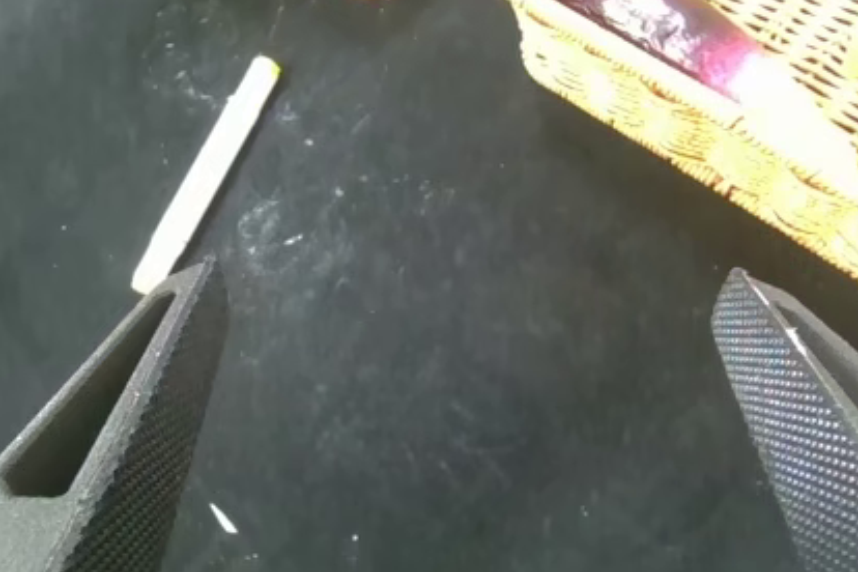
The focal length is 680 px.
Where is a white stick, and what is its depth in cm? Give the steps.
Pixel: (239, 119)
Edge pixels: (141, 290), (270, 61)
Apparent size = sqrt((270 - 141)^2 + (290 - 61)^2) = 263 px
Actual size: about 15.4 cm
Distance = focal length * actual size / apparent size = 680 * 15.4 / 263 = 39.8 cm
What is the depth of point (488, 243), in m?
0.33
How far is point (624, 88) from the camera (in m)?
0.27
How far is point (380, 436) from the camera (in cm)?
32.3
